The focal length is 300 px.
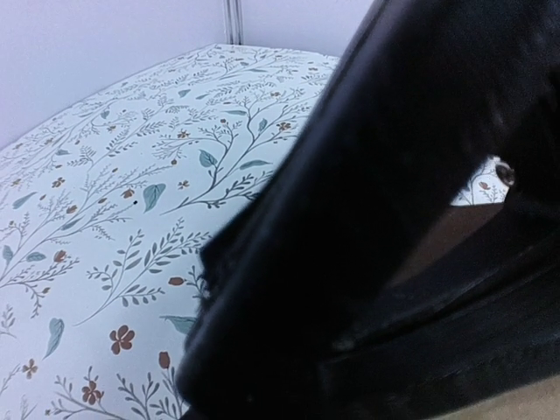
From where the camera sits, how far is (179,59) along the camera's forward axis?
0.541 m

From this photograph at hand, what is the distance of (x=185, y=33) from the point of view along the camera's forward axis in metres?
0.558

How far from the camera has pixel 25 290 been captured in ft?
0.510

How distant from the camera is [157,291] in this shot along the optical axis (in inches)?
6.36

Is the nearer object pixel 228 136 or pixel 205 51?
pixel 228 136

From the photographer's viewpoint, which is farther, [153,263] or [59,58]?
[59,58]

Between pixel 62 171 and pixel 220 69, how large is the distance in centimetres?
31.1

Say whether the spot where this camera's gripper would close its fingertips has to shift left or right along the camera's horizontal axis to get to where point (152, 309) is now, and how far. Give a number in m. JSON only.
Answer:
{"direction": "left", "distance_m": 0.071}

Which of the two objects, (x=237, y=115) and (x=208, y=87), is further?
(x=208, y=87)

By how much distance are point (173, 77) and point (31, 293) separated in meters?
0.408

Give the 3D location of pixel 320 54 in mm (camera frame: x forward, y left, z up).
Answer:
(525, -84, 293)

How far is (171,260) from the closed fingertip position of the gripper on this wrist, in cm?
11.1

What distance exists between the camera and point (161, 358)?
13.2 cm

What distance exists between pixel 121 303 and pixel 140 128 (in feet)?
0.757

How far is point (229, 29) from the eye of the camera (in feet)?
2.126

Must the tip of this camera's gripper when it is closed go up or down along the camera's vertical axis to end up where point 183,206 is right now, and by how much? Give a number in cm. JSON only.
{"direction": "up", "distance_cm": 5.2}

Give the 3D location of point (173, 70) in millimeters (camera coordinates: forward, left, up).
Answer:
(486, 190, 247)

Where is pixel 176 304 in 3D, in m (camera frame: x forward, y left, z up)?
(0.155, 0.057, -0.056)

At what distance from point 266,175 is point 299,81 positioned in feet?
0.744

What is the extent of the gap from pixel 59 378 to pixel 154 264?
9.4 centimetres

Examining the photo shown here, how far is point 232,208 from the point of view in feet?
0.695

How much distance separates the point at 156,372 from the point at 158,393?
11 millimetres

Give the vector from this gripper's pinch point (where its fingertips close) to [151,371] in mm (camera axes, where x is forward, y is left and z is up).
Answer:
(33, 64, -31)

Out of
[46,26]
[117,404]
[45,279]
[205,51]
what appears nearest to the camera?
[117,404]

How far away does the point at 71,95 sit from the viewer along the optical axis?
409 mm

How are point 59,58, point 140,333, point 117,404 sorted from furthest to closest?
point 59,58
point 140,333
point 117,404

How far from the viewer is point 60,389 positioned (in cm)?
11.1
